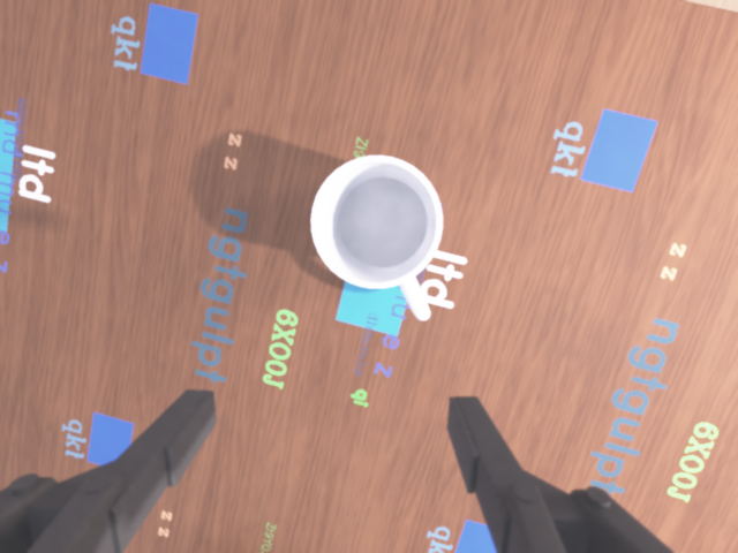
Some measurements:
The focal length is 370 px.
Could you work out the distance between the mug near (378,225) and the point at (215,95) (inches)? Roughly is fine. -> 7 inches
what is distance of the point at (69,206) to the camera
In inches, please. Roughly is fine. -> It's roughly 13 inches from the lens.
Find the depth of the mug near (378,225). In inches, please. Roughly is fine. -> Its depth is about 12 inches.
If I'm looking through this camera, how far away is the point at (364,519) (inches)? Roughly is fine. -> Looks like 14 inches.
